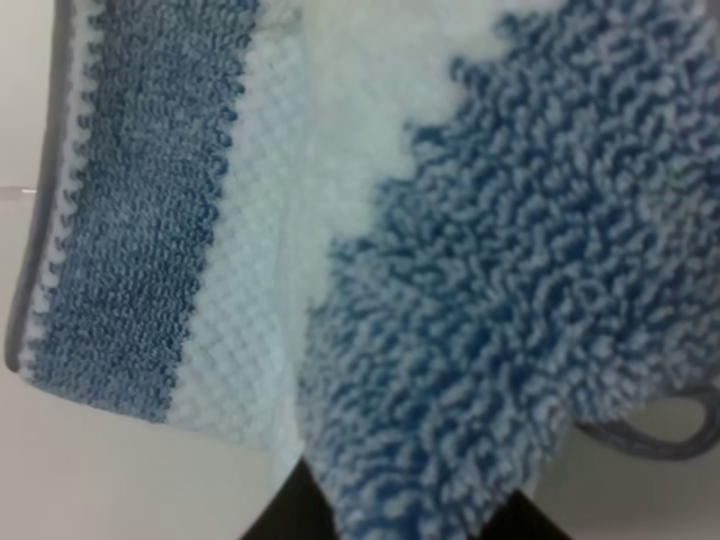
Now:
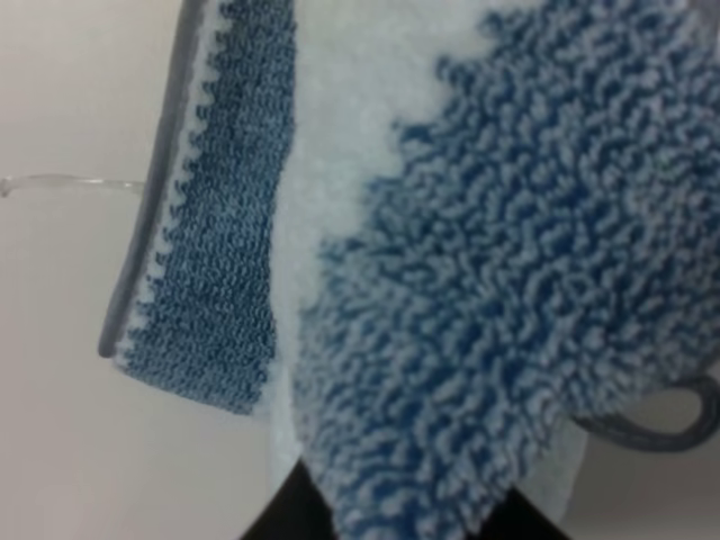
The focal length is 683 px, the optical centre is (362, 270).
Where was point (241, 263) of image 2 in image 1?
[136, 267]
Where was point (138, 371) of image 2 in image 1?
[45, 383]
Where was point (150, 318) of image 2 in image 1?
[47, 328]
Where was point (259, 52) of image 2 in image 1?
[137, 60]
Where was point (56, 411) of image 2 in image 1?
[19, 443]
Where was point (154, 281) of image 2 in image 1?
[49, 291]
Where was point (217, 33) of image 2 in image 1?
[90, 44]
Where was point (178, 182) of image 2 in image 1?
[67, 192]
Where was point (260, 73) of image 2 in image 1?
[140, 80]
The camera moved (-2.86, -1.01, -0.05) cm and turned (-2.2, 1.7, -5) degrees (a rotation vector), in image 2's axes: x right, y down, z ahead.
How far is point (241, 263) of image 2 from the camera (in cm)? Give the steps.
Match in image 1: (136, 267)
Lens distortion: small
With the camera's turn undone = (136, 267) rotated by (2.2, -1.7, 5) degrees = (115, 220)
Shift in x = 115 - 241 = -126 px
Pixels from centre = 115 - 362 = -247 px
Depth = (focal length * move right - pixels from centre * move ahead) / shift = (683 * (-2.86) - (-247) * (-0.05)) / (-126) = (-1953.38 - 12.35) / (-126) = -1965.73 / (-126) = 15.6 cm
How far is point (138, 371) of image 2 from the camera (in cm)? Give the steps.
Match in image 1: (45, 383)
Lens distortion: small
With the camera's turn undone = (45, 383) rotated by (2.2, -1.7, 5) degrees = (14, 329)
Shift in x = 14 - 138 = -124 px
Pixels from centre = 14 - 362 = -348 px
Depth = (focal length * move right - pixels from centre * move ahead) / shift = (683 * (-2.86) - (-348) * (-0.05)) / (-124) = (-1953.38 - 17.4) / (-124) = -1970.78 / (-124) = 15.9 cm
